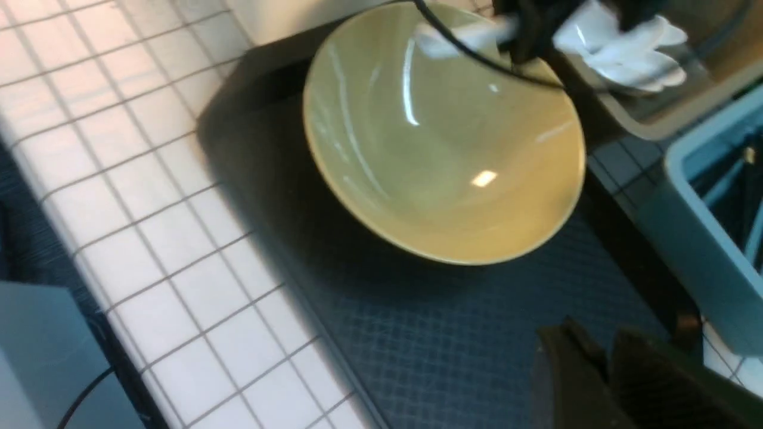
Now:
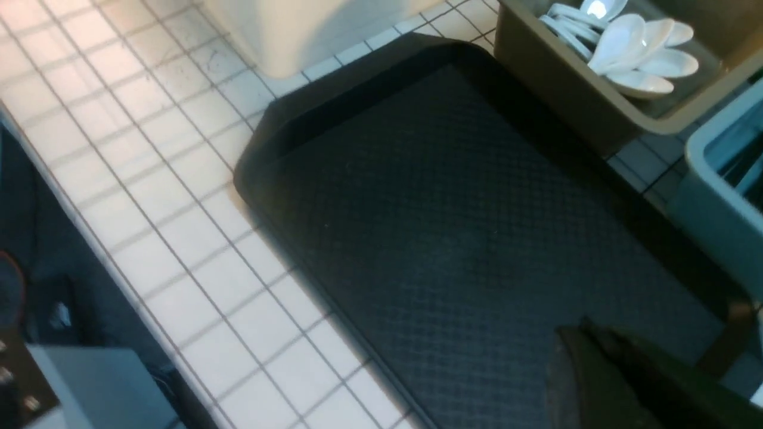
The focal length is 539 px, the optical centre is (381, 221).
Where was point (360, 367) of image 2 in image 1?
[307, 343]
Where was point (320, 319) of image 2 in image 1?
[272, 290]
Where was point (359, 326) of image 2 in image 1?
[312, 300]
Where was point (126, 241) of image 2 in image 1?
[68, 182]
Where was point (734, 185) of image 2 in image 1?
[702, 196]
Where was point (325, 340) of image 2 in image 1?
[274, 312]
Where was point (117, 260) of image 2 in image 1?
[57, 203]
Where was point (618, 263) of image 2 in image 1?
[580, 264]
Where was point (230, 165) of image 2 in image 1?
[194, 114]
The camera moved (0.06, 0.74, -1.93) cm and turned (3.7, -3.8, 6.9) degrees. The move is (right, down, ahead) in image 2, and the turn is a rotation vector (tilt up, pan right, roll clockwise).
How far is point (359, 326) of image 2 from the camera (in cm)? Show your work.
Match in image 1: (312, 300)
Lens distortion: small
Without the rotation = (312, 300) rotated by (-3.7, 3.8, -6.9) degrees = (360, 341)
Shift in y = 341 - 326 = 15 px
Pixels from centre = 341 - 221 = 120 px
Depth = (focal length * move down - pixels from centre * move ahead) / shift = (539 * 0.74 - 120 * (-1.93)) / 15 = (398.86 - (-231.6)) / 15 = 630.46 / 15 = 42.0 cm
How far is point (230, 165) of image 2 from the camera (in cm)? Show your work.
Match in image 1: (194, 114)
Lens distortion: small
Without the rotation = (194, 114) rotated by (-3.7, 3.8, -6.9) degrees = (226, 172)
Shift in y = 172 - 165 = 7 px, too small to triangulate
Depth by eye ≈ 46.8 cm
